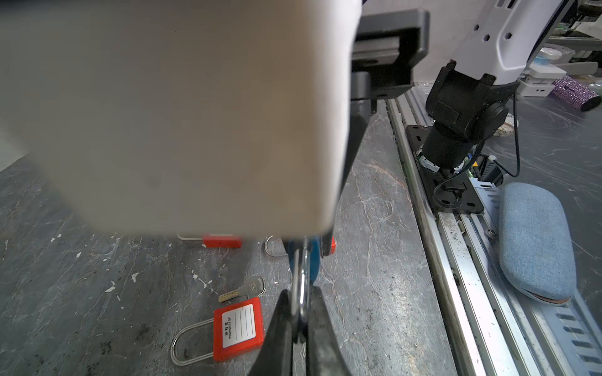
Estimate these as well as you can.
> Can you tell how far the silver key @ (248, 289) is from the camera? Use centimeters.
24
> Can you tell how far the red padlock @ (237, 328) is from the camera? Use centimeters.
20
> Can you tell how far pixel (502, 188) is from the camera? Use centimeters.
31
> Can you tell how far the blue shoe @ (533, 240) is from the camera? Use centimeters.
24
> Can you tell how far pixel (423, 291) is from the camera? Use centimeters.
24
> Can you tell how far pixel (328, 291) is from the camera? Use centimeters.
24
